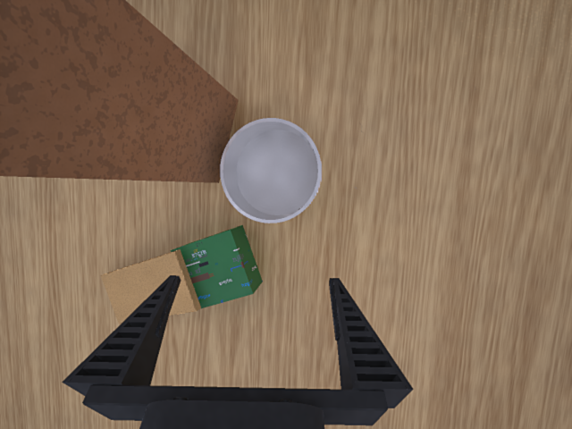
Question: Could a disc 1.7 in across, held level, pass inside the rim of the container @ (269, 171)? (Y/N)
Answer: Y

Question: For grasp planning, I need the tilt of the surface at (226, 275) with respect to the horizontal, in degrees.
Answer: 0

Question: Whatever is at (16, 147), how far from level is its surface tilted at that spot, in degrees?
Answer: 90

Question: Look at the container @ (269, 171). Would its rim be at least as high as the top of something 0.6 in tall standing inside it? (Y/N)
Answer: Y

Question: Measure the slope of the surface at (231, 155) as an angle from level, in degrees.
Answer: 88

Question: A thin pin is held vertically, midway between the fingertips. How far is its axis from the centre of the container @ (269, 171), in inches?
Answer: 2.3

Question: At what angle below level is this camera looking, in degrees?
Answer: 78

